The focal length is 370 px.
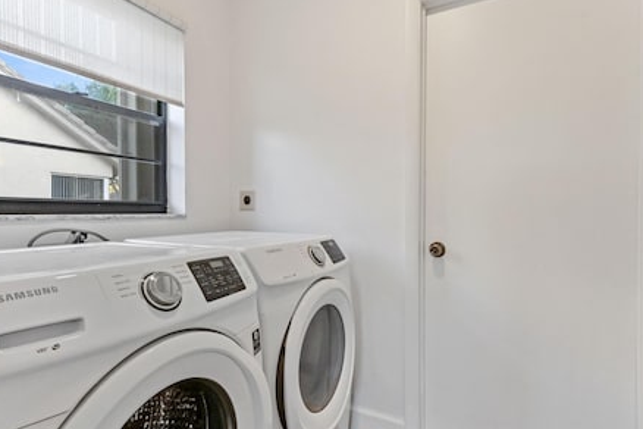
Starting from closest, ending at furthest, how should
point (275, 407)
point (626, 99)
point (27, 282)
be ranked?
1. point (27, 282)
2. point (275, 407)
3. point (626, 99)

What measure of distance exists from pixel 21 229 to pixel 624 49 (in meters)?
2.07

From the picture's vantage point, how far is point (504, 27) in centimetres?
144

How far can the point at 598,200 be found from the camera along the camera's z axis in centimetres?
131

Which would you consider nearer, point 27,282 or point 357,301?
point 27,282

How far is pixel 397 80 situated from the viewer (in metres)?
1.58

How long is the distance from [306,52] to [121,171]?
1026mm

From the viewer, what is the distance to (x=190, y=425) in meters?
0.84

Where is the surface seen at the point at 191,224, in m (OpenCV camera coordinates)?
(-0.64, 0.05, 1.79)

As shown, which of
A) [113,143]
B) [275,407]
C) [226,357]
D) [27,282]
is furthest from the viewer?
[113,143]

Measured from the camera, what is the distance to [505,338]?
4.76ft

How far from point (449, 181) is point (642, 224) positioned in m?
0.62

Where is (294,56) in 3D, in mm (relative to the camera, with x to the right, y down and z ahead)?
(-138, -777, 1818)

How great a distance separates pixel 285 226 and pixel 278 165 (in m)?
0.31

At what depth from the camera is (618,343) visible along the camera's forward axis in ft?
4.22

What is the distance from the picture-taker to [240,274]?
0.92 m

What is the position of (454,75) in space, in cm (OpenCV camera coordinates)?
(54, -56, 152)

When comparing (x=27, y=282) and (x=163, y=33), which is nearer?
(x=27, y=282)

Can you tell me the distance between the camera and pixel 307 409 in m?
1.22

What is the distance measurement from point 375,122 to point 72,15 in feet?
3.99

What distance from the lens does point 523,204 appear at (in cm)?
142

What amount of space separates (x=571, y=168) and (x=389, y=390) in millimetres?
1128

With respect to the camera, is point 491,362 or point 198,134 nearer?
point 491,362
